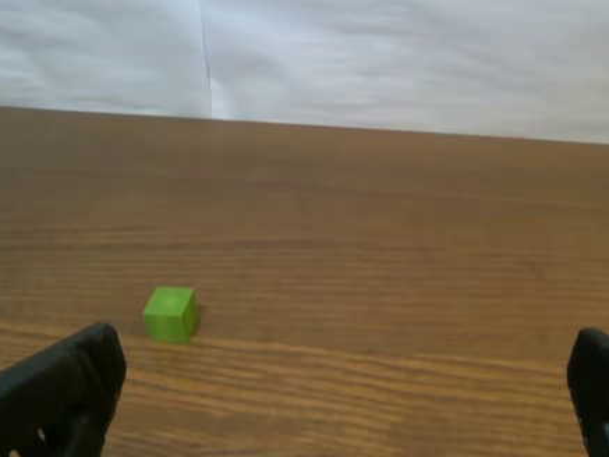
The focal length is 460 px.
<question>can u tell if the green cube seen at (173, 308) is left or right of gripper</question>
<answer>Left.</answer>
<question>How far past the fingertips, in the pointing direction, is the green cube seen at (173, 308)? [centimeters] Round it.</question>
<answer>16 centimeters.</answer>
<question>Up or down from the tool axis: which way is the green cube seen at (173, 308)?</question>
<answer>Down.</answer>
